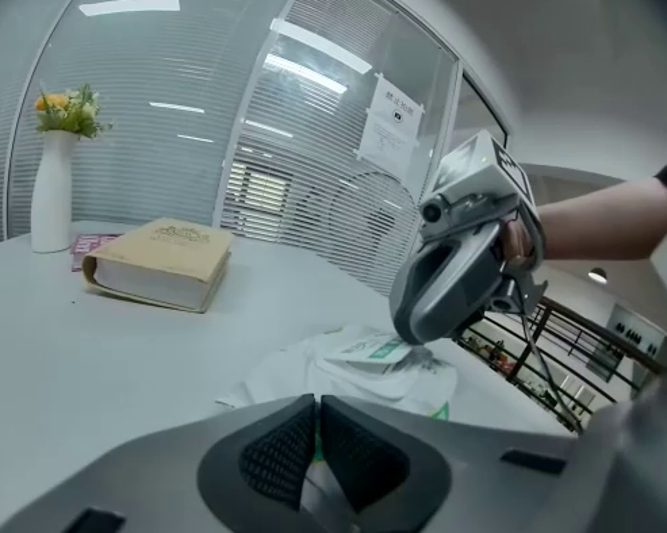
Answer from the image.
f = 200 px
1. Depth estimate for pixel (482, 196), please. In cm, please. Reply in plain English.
Seen from the camera, pixel (482, 196) lies at a depth of 14.6 cm.
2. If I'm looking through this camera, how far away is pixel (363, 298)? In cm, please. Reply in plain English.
Relative to the camera, pixel (363, 298) sits at a depth of 45.4 cm.
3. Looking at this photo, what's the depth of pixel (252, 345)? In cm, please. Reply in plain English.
Pixel (252, 345) appears at a camera distance of 18.6 cm.
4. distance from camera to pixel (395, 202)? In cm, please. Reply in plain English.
Measured from the camera, pixel (395, 202) is 115.7 cm away.
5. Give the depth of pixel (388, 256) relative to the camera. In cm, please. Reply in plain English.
The depth of pixel (388, 256) is 126.0 cm.
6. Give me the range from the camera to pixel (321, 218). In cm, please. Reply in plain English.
The depth of pixel (321, 218) is 97.7 cm.
